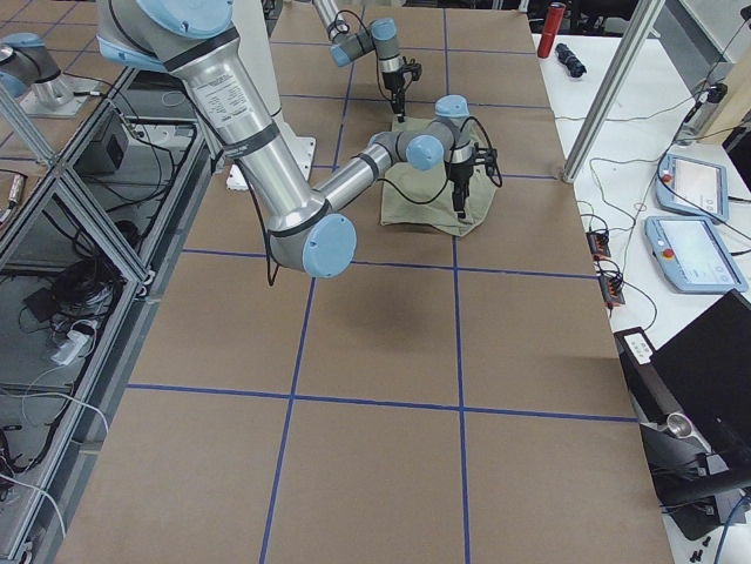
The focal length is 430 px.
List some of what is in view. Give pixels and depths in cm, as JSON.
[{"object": "white power strip", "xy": [68, 350], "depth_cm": 185.9}, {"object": "dark blue folded cloth", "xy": [570, 60], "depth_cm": 202.6}, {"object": "red cylinder bottle", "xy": [554, 19], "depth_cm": 195.2}, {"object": "aluminium frame rail structure", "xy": [88, 228], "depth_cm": 175.4}, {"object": "black laptop computer", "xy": [702, 374], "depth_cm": 89.0}, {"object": "aluminium frame post", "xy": [644, 20], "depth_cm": 102.0}]
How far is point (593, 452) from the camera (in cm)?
95.4
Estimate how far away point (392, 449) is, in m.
0.957
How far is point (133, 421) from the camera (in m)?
0.993
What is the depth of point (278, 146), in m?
0.684
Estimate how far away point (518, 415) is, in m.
1.002
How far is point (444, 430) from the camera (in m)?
0.981
